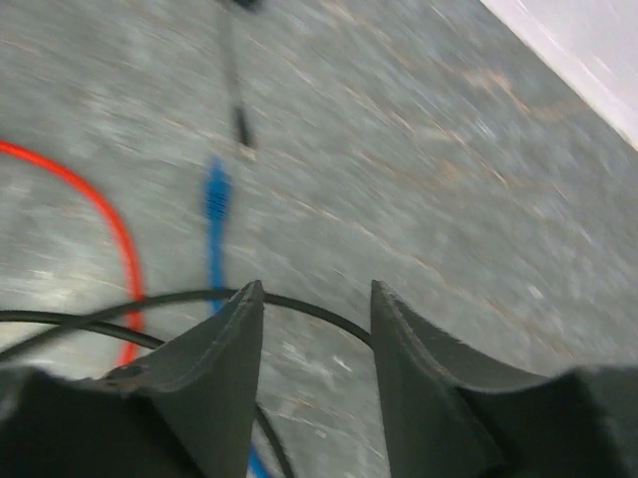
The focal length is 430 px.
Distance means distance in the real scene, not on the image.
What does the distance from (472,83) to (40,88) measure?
289mm

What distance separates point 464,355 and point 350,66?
261mm

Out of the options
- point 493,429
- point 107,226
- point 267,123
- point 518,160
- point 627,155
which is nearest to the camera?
point 493,429

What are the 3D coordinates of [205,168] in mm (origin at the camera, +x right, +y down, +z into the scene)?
(-69, -43, 264)

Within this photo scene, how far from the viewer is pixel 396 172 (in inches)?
11.58

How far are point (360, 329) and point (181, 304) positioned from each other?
10.6 cm

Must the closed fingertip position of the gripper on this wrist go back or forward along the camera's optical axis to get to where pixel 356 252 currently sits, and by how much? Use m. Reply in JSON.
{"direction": "forward", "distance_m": 0.127}

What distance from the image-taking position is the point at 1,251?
0.752ft

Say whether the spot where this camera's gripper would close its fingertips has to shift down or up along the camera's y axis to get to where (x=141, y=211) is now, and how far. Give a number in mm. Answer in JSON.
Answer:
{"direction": "up", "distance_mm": 34}

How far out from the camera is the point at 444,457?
6.1 cm

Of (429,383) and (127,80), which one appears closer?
(429,383)

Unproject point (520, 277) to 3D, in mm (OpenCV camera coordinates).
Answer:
(143, 27, 302)

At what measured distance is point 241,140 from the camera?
0.272m

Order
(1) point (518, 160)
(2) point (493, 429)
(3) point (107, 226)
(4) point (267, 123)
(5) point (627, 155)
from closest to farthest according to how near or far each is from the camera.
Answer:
(2) point (493, 429)
(3) point (107, 226)
(4) point (267, 123)
(1) point (518, 160)
(5) point (627, 155)

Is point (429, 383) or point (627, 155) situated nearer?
point (429, 383)

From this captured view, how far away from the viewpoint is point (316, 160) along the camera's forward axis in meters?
0.282

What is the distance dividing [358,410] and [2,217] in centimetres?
22.8

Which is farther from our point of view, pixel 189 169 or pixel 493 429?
pixel 189 169

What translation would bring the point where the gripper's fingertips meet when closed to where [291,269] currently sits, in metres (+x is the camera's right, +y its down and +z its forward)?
(-0.016, 0.001, 0.115)

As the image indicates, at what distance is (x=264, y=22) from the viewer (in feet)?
0.955

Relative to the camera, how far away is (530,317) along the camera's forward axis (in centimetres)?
29.8

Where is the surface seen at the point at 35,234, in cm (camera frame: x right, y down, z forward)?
(-15.5, -0.2, 23.5)

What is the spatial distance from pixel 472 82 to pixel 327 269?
0.604 ft

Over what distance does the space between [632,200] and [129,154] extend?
0.373 m

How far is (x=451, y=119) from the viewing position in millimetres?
313

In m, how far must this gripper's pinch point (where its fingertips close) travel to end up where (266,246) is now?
0.119

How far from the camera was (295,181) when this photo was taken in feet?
0.905
